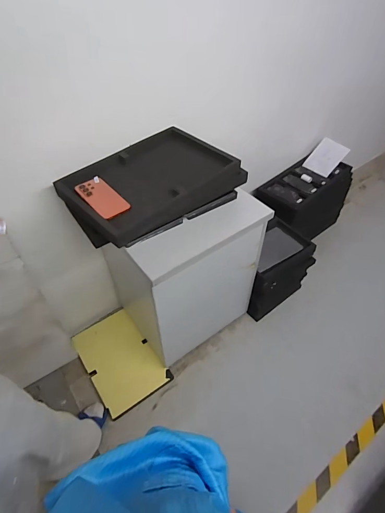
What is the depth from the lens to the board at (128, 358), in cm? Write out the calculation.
Opposite edges: (96, 322), (144, 399)
Actual span across the view ≈ 37.6 cm
Apparent span = √((144 − 96)² + (399 − 322)²) = 91 px
Focal length ≈ 310 px
Depth = focal length × actual span / apparent span = 310 × 37.6 / 91 = 128.1 cm
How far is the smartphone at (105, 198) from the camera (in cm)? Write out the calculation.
Opposite edges: (84, 182), (119, 214)
Actual span across the view ≈ 12.3 cm
Apparent span = √((119 − 84)² + (214 − 182)²) = 47 px
Depth = focal length × actual span / apparent span = 310 × 12.3 / 47 = 81.1 cm
